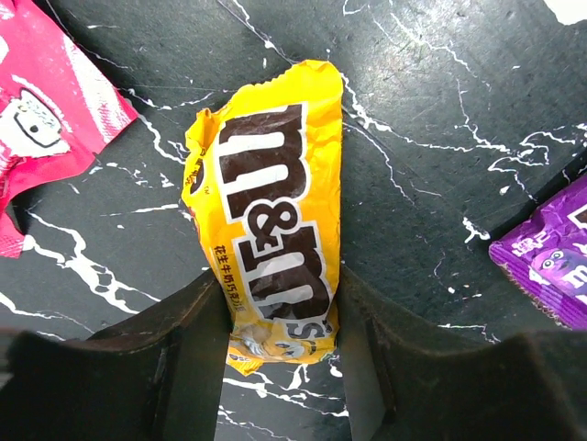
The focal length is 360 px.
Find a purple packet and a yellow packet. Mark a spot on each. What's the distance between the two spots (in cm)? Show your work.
Purple packet: pixel (541, 254), depth ~ 13.6 cm
Yellow packet: pixel (261, 192), depth ~ 10.2 cm
Gap in the image plane ~ 10.7 cm
Depth gap = 13.6 - 10.2 = 3.4 cm
Total distance = sqrt(gap in the image plane**2 + depth gap**2) = sqrt(10.7**2 + 3.4**2) = 11.2 cm
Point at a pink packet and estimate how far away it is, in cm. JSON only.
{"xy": [61, 112], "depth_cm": 10.7}
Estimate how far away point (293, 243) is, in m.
0.108
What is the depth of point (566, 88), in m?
0.117
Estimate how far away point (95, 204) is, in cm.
14.0
